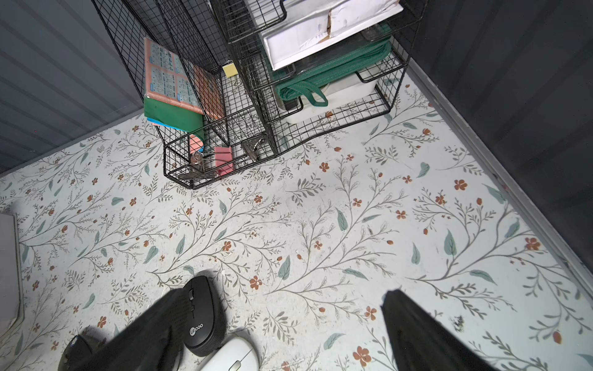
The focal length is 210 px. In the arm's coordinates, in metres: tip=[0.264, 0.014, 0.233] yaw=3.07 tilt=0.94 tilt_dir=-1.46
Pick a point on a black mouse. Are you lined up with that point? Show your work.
Black mouse: pixel (207, 323)
Where the gripper would land if lowered straight down: (327, 294)
Gap right in the picture ~ -0.167 m
Gap up in the picture ~ -0.037 m
Picture right, in the arm's axes = (cos(yaw), sin(yaw)) = (cos(3.07), sin(3.07)) = (-0.997, 0.072)
Picture up, in the arm's axes = (-sin(yaw), cos(yaw)) = (-0.072, -0.997)
Move = gap right * picture right + gap up * picture up = -0.167 * (-0.997, 0.072) + (-0.037) * (-0.072, -0.997) = (0.169, 0.025) m
Target = tip + move = (0.264, 0.014) + (0.169, 0.025) = (0.433, 0.039) m
Distance to move = sqrt(0.169**2 + 0.025**2) = 0.171 m
Lined up (within 0.02 m)? 0.171 >= 0.02, so no
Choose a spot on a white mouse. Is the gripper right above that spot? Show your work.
White mouse: pixel (235, 357)
Where the gripper would land if lowered straight down: (327, 294)
Gap right in the picture ~ -0.121 m
Gap up in the picture ~ -0.071 m
Picture right, in the arm's axes = (cos(yaw), sin(yaw)) = (cos(3.07), sin(3.07)) = (-0.997, 0.072)
Picture up, in the arm's axes = (-sin(yaw), cos(yaw)) = (-0.072, -0.997)
Move = gap right * picture right + gap up * picture up = -0.121 * (-0.997, 0.072) + (-0.071) * (-0.072, -0.997) = (0.126, 0.062) m
Target = tip + move = (0.264, 0.014) + (0.126, 0.062) = (0.390, 0.076) m
Distance to move = sqrt(0.126**2 + 0.062**2) = 0.140 m
Lined up (within 0.02 m)? 0.140 >= 0.02, so no
